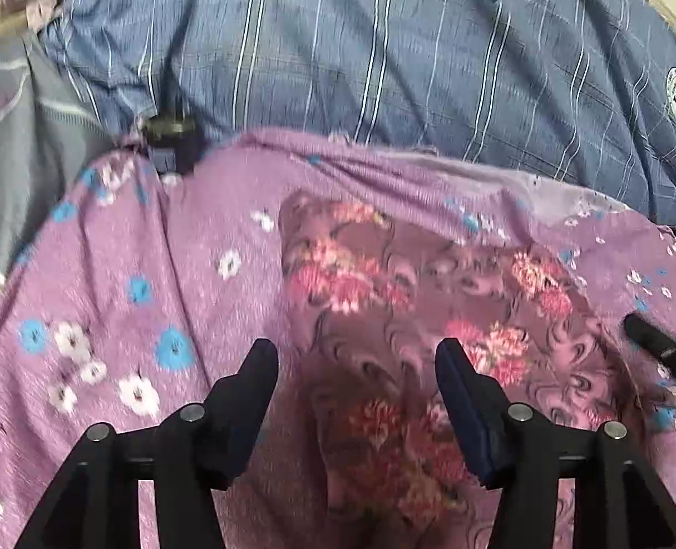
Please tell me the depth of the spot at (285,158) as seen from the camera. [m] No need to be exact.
0.33 m.

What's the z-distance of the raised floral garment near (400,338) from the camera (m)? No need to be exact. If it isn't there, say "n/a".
0.17 m.

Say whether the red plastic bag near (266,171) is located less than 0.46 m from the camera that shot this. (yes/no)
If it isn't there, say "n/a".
n/a

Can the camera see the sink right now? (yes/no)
No.

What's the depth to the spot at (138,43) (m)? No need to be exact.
0.26 m.

